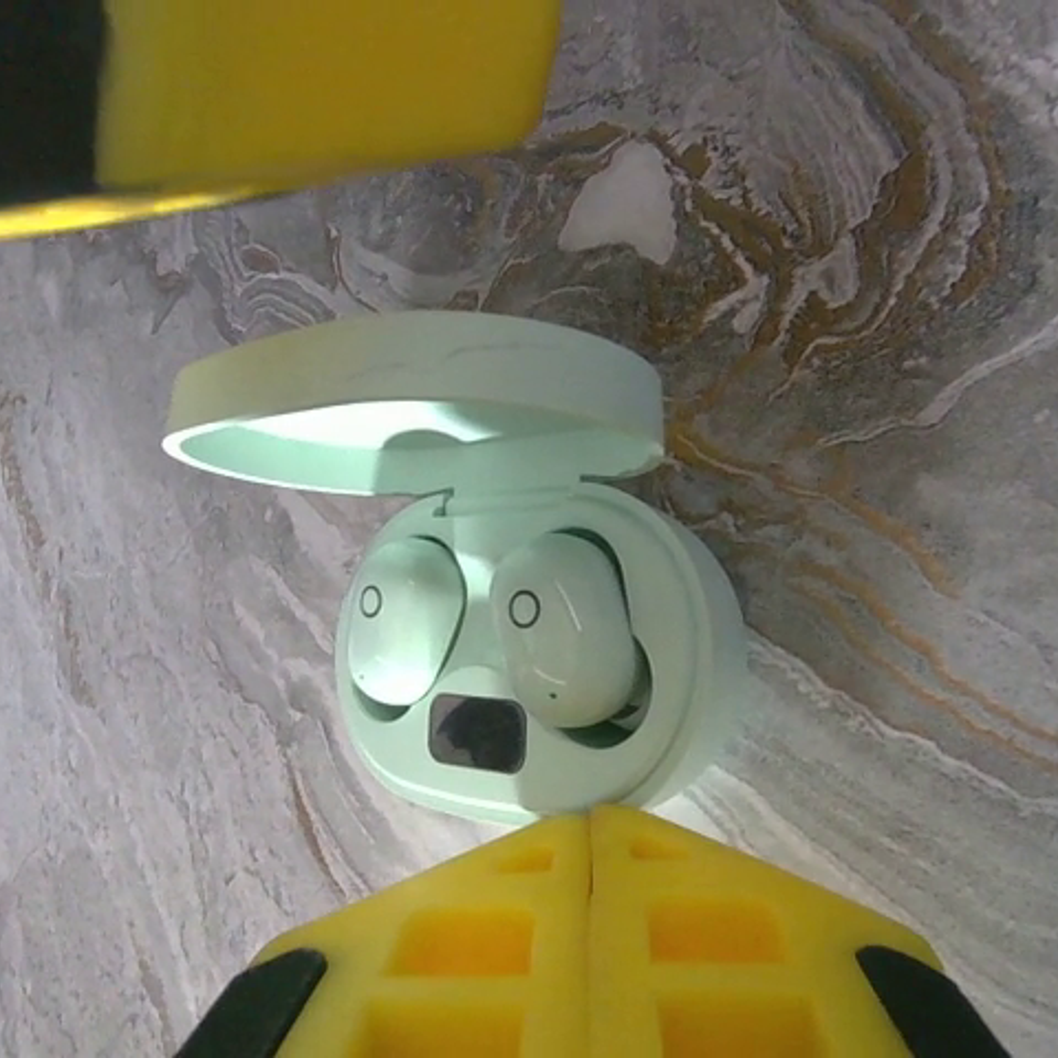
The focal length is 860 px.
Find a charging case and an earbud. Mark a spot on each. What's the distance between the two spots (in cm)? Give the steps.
Charging case: at (373, 386), depth ≈ 7.8 cm
Earbud: at (556, 594), depth ≈ 9.3 cm
Offset in the image plane ≈ 2.6 cm
Depth offset = 9.3 − 7.8 = 1.5 cm
Total distance = √(offset in the image plane² + depth offset²) = √(2.6² + 1.5²) = 3.0 cm
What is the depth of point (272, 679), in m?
0.158
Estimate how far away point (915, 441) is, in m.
0.096
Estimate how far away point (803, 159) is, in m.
0.110
